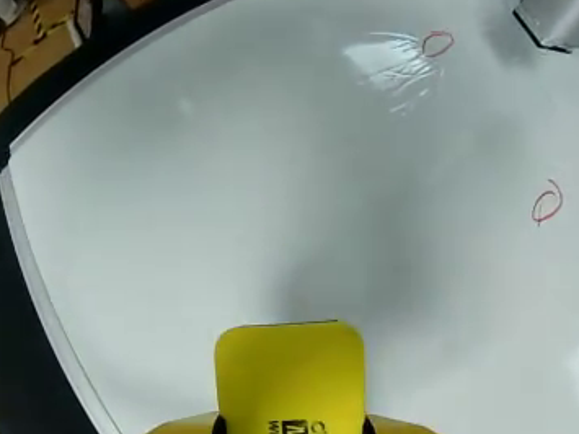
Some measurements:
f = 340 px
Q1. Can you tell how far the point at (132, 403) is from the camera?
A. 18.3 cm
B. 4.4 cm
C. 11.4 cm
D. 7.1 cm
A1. A. 18.3 cm

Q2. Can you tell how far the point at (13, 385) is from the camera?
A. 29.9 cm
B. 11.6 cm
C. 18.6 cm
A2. C. 18.6 cm

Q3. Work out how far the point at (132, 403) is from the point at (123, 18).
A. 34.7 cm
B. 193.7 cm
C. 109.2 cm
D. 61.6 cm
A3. A. 34.7 cm

